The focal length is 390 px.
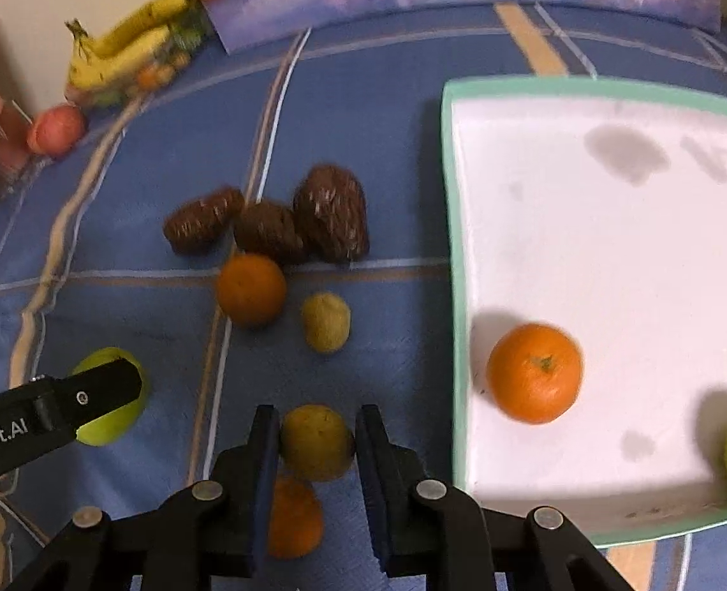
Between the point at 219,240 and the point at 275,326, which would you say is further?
the point at 219,240

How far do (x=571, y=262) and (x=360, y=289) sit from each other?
107 mm

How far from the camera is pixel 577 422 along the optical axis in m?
0.141

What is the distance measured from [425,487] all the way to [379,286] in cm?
12.3

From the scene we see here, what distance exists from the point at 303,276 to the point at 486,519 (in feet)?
0.516

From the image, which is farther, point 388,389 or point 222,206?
point 222,206

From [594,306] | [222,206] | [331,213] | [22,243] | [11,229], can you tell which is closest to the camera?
[594,306]

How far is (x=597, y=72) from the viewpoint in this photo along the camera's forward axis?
0.213m

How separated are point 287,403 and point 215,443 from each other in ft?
0.144

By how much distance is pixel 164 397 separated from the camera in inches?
7.62

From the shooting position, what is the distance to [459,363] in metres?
0.140

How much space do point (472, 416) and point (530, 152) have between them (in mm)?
150

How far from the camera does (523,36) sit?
251 mm

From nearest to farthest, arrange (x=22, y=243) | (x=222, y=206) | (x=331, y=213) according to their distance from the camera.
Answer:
(x=331, y=213)
(x=222, y=206)
(x=22, y=243)

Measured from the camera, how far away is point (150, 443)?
0.183m

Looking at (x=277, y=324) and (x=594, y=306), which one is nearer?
(x=594, y=306)

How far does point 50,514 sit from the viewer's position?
172 millimetres

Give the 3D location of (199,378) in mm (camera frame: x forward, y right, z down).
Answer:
(194, -88, 44)

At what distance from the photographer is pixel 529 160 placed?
199 millimetres

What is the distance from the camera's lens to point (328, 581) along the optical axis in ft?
0.443

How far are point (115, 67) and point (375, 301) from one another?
16.98 inches

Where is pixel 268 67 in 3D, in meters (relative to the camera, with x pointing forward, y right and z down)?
(0.316, -0.082, -0.217)

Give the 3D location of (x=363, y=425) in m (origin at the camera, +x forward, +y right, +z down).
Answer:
(0.107, 0.000, 0.037)
